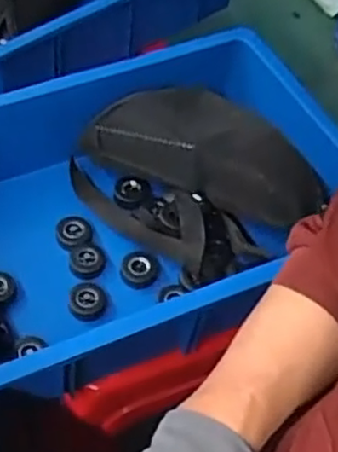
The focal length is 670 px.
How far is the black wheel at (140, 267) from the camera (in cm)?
69.6
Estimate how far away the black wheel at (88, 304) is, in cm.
67.5
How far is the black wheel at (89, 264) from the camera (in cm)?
70.5
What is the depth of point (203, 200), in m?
0.662
